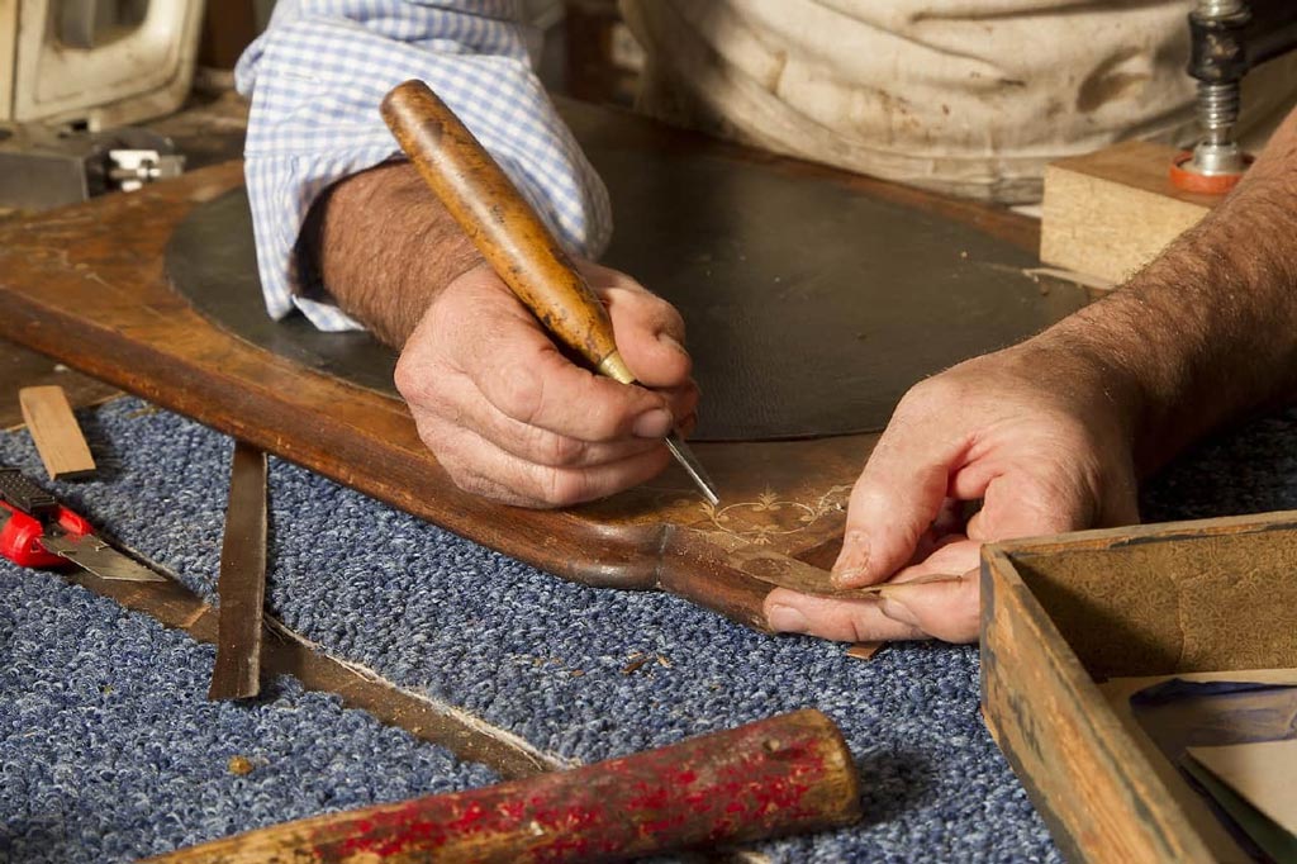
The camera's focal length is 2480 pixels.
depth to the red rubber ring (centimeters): 128.2
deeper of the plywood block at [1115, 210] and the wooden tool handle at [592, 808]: plywood block
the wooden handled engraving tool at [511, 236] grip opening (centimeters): 2.8
